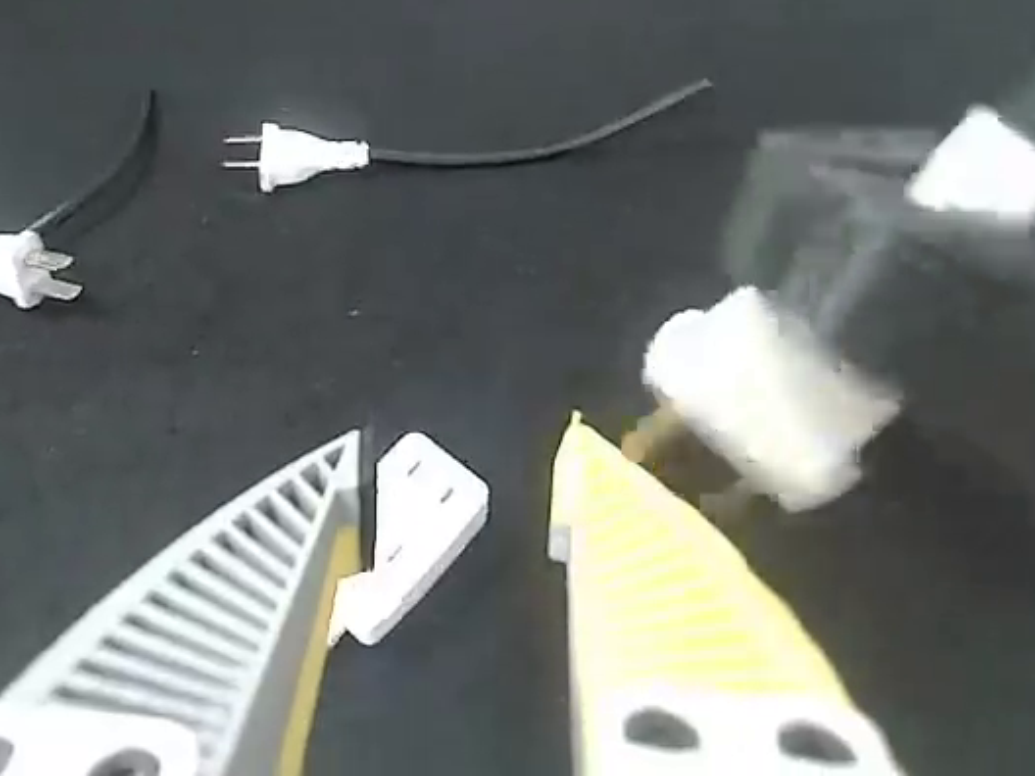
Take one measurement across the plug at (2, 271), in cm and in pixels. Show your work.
Physical span ≈ 1.9 cm
Opposite edges: (0, 234), (5, 296)
Span in pixels = sqrt((5 - 0)^2 + (296 - 234)^2) = 62 px
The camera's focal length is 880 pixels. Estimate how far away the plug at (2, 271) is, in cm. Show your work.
Distance from the camera = focal length * physical span / span in pixels = 880 * 1.9 / 62 = 27.0 cm
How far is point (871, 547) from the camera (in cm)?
24.4
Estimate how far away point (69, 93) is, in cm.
33.7
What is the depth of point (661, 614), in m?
0.09
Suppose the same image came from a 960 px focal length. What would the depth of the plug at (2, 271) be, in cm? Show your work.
Distance from the camera = focal length * physical span / span in pixels = 960 * 1.9 / 62 = 29.4 cm
